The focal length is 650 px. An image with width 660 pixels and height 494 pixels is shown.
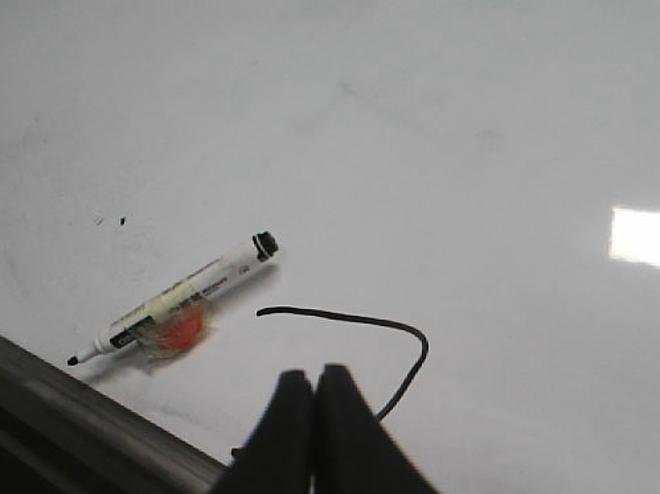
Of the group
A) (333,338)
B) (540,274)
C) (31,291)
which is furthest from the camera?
(31,291)

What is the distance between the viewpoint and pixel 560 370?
0.282m

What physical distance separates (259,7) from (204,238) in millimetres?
196

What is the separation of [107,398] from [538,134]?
27.8 centimetres

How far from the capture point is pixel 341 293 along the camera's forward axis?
342 mm

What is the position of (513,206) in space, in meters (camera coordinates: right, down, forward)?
(0.092, -0.020, 0.326)

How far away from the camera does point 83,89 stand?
1.729 ft

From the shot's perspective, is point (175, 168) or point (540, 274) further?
point (175, 168)

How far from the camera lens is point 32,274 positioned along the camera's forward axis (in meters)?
0.446

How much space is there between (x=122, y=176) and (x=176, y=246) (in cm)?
8.9

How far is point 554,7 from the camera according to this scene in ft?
1.227

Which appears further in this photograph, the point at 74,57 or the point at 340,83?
the point at 74,57

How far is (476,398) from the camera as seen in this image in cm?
28.9

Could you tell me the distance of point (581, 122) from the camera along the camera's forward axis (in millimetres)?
333

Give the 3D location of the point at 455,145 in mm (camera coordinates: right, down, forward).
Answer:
(69, -56, 357)

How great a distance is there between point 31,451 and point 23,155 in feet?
0.749

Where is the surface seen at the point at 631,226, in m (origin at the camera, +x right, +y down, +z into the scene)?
(0.137, -0.009, 0.299)

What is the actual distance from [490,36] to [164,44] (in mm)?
261

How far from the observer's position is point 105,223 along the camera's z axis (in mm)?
441

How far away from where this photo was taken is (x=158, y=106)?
47.9cm

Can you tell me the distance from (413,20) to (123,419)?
0.297 metres

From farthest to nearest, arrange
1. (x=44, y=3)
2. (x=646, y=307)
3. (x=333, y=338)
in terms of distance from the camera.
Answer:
1. (x=44, y=3)
2. (x=333, y=338)
3. (x=646, y=307)
